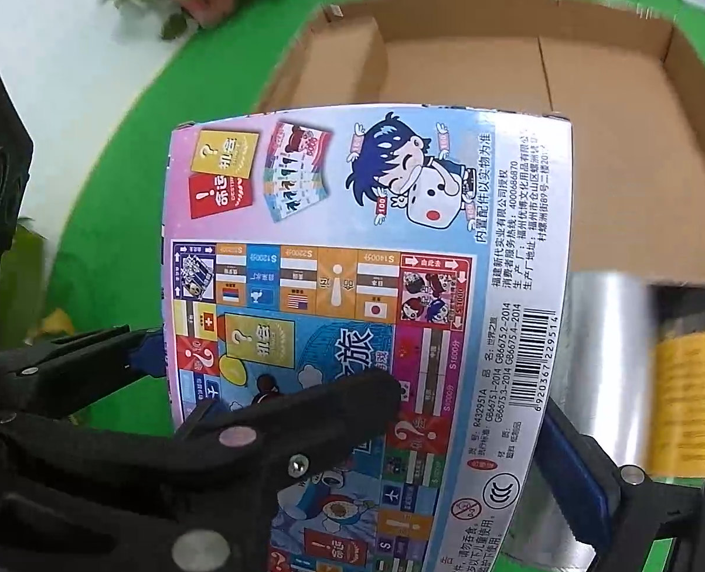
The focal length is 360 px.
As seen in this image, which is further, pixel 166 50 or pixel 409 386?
pixel 166 50

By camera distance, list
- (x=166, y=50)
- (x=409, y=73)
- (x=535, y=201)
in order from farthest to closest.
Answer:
(x=166, y=50) > (x=409, y=73) > (x=535, y=201)

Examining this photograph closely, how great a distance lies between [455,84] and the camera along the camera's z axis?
0.37m

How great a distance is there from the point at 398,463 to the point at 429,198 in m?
0.08

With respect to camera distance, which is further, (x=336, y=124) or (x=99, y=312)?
(x=99, y=312)

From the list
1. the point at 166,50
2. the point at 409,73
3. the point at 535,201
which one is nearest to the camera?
the point at 535,201

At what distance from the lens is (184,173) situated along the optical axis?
0.11 metres

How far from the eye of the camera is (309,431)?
7.6cm

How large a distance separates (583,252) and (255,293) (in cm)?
26.4

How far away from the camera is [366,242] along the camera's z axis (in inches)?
3.85

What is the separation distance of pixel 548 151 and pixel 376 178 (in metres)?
0.05

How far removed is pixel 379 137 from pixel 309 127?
0.070 ft

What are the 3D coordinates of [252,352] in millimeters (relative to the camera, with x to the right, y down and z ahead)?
(-32, 21, 110)

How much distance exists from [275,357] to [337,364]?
2.0cm

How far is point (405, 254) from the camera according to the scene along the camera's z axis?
0.10 meters

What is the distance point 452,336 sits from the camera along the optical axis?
9.4 cm

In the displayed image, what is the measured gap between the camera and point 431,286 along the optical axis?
9.4 cm

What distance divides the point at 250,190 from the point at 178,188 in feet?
0.10

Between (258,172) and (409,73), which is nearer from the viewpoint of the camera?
(258,172)

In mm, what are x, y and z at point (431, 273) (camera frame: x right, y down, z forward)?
(21, -3, 94)

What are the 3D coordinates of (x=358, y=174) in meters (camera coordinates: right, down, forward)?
(0.001, -0.031, 0.096)

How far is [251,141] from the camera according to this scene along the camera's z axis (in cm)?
10.4

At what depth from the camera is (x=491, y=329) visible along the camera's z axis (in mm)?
91
